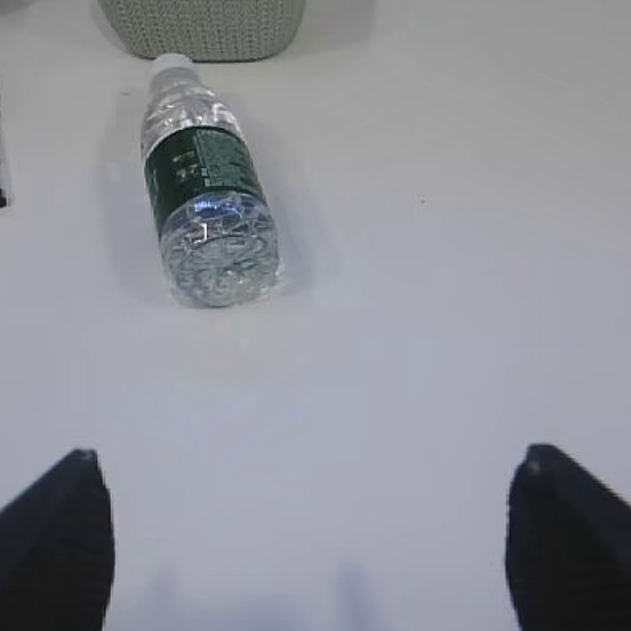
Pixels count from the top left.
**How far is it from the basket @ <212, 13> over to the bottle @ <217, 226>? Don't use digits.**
twenty centimetres

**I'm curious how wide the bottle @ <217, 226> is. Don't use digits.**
six centimetres

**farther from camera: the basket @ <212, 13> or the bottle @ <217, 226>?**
the basket

